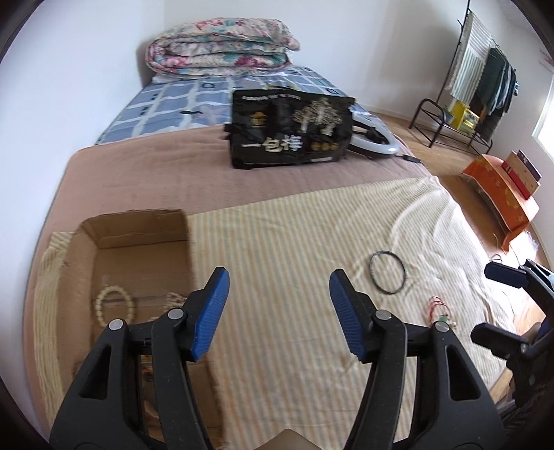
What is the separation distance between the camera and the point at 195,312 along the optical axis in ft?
0.250

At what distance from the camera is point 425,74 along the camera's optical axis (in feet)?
4.479

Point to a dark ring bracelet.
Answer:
(387, 273)

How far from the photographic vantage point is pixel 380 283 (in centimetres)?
26.8

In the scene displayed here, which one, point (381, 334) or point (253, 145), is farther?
point (253, 145)

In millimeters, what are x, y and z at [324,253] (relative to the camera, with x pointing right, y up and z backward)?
(65, -49, -292)

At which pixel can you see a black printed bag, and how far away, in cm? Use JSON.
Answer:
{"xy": [291, 130], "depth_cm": 36.0}

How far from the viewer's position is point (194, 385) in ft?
0.525

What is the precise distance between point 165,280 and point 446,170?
6.140 feet

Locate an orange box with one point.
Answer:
[499, 194]

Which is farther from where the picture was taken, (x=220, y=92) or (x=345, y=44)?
(x=345, y=44)

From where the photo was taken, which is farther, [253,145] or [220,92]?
[220,92]

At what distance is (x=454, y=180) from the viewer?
1.198 meters

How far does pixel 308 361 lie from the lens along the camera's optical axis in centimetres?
19.7

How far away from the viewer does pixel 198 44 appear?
27.11 inches

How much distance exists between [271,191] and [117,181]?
0.996 ft

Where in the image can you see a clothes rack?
(485, 80)

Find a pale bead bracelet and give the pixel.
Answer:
(114, 306)

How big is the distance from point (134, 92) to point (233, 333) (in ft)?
3.379

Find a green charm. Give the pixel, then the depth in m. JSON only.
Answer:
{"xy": [438, 310], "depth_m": 0.245}

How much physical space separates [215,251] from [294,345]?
154 mm

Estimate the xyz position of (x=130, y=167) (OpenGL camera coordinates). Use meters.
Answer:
(-0.302, 0.104, -0.353)

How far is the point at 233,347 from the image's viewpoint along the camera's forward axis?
0.652ft
